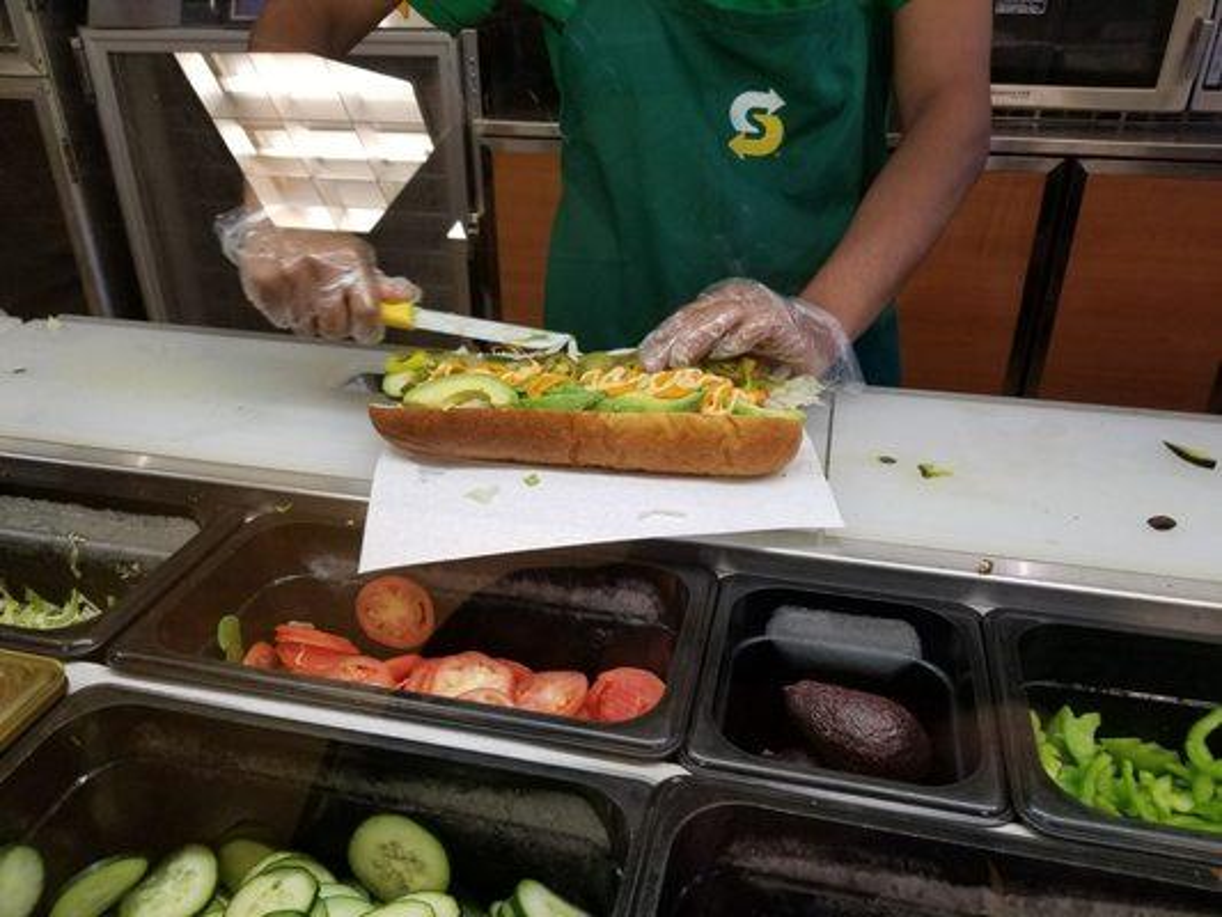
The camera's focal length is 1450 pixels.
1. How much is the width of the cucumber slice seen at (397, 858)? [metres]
0.053 m
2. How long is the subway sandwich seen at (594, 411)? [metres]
0.275 m
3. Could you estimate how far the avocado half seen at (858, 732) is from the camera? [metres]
0.750 m
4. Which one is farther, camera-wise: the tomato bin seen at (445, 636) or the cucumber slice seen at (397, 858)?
the tomato bin
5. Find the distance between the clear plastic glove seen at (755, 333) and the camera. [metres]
0.965 m
